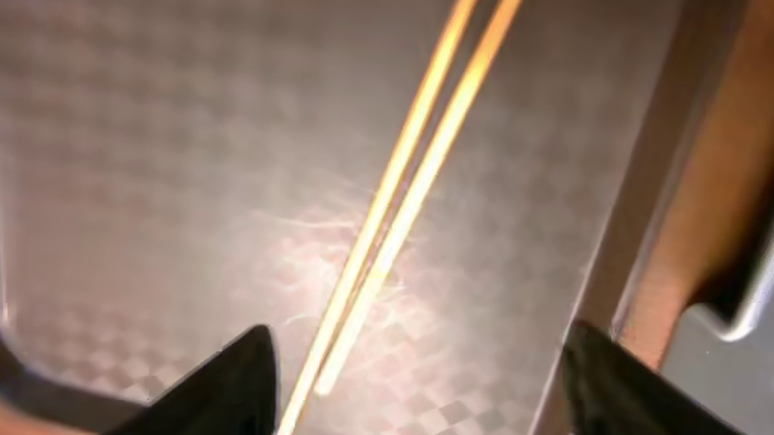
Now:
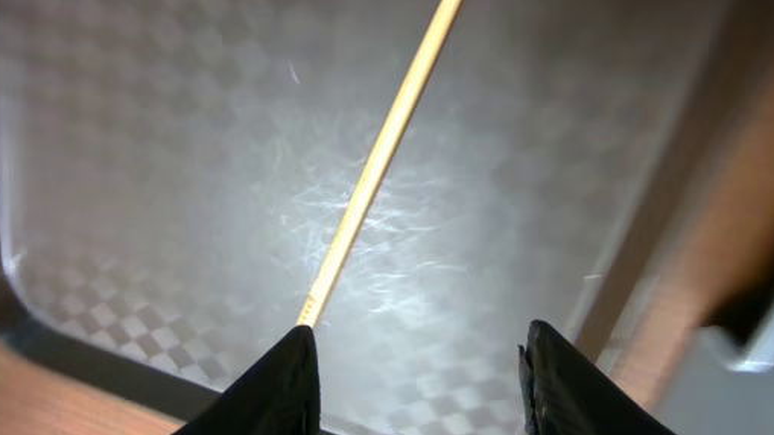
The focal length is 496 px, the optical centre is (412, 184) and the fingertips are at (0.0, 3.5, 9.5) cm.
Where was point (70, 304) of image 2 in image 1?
[68, 352]
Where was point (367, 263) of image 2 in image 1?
[369, 277]
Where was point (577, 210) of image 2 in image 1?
[563, 208]
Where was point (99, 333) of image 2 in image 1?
[99, 379]
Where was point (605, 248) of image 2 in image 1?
[597, 242]
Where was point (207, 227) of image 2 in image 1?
[207, 259]
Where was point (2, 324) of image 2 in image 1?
out of view
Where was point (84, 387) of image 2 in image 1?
out of view
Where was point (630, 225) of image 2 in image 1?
[612, 218]
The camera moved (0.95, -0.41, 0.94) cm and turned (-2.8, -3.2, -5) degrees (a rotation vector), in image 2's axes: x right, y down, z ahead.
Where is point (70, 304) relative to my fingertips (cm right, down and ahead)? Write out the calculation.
Match in image 1: (68, 352)
Lens distortion: small
With the camera's turn undone = (68, 352) rotated by (2.8, 3.2, 5) degrees = (100, 292)
Parallax in x = 100 − 70 = 30 px
Pixels from centre = 100 − 412 = -312 px
Depth = (focal length × move right − pixels from centre × move ahead) / parallax = (496 × 0.95 − (-312) × 0.94) / 30 = (471.2 − (-293.28)) / 30 = 764.48 / 30 = 25.5 cm
Right of the camera ≈ -17.8 cm
Down from the camera ≈ 6.3 cm
From the fingertips = (right, down, depth) − fingertips = (-17.8, 6.3, 25.5) − (0.0, 3.5, 9.5) = (-17.8, 2.8, 16.0) cm
If I closed now, would that point be between the fingertips? no
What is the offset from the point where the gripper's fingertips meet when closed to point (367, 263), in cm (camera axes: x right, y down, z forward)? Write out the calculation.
Match in image 1: (369, 277)
Lens distortion: small
With the camera's turn undone = (369, 277) rotated by (2.8, 3.2, 5) degrees = (390, 249)
Parallax in x = 390 − 367 = 23 px
Pixels from centre = 390 − 412 = -22 px
Depth = (focal length × move right − pixels from centre × move ahead) / parallax = (496 × 0.95 − (-22) × 0.94) / 23 = (471.2 − (-20.68)) / 23 = 491.88 / 23 = 21.4 cm
Right of the camera = (x − centre x) × depth / focal length = (367 − 412) × 21.4 / 496 = -1.9 cm
Down from the camera = (y − centre y) × depth / focal length = (263 − 184) × 21.4 / 496 = 3.4 cm
From the fingertips = (right, down, depth) − fingertips = (-1.9, 3.4, 21.4) − (0.0, 3.5, 9.5) = (-1.9, -0.1, 11.9) cm
If I closed now, would that point be between the fingertips? no
